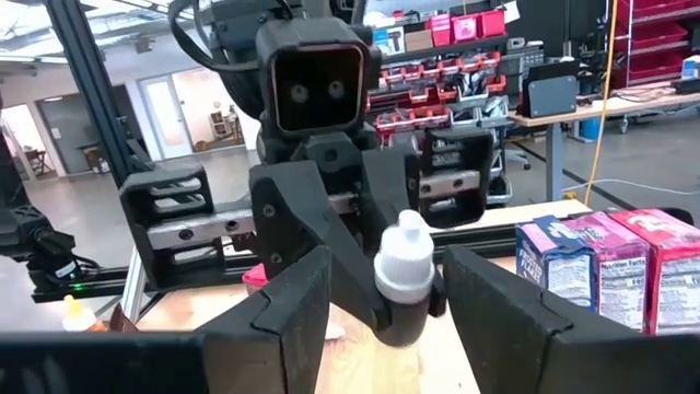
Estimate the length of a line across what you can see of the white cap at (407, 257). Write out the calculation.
Actual size ≈ 1.7 cm
Edges: (375, 257), (431, 257)
Size in the image = 431 − 375 = 56 px
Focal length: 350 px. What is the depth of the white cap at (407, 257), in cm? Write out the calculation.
Distance from the camera = focal length × actual size ÷ size in the image = 350 × 1.7 ÷ 56 = 10.6 cm
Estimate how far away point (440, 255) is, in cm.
53.8
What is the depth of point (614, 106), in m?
1.82
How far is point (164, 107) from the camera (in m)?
4.29
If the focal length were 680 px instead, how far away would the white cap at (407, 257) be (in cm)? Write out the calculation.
Distance from the camera = focal length × actual size ÷ size in the image = 680 × 1.7 ÷ 56 = 20.6 cm
